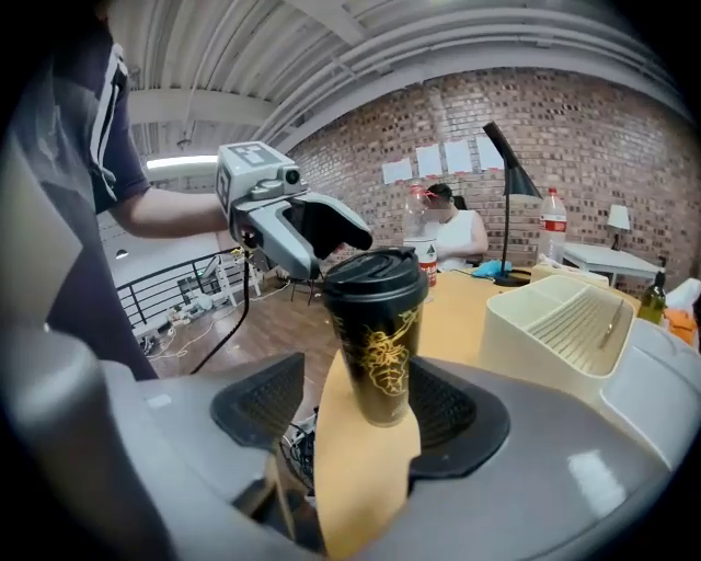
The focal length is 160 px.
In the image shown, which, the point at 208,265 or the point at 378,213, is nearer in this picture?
the point at 378,213

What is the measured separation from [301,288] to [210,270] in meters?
1.598

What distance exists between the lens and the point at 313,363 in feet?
3.967

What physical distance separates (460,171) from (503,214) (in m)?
0.503

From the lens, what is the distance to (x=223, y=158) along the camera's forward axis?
13.1 centimetres

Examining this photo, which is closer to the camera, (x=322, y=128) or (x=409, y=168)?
(x=409, y=168)

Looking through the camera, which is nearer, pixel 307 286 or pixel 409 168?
pixel 409 168

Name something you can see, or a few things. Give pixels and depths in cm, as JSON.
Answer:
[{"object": "travel cup", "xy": [379, 356], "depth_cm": 11.3}]

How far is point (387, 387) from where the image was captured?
125 mm

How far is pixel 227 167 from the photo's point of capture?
13.0 cm

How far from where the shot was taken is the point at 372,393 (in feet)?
0.429

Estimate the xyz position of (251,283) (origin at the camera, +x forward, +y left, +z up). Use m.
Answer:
(3.292, 2.238, -0.153)

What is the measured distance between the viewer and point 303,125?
5.962 feet

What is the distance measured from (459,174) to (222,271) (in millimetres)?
3376

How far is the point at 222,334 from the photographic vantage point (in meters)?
1.693

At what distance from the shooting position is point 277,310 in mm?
2153

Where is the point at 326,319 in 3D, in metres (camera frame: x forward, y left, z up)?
(1.810, 0.298, -0.484)

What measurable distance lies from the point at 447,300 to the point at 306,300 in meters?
2.173
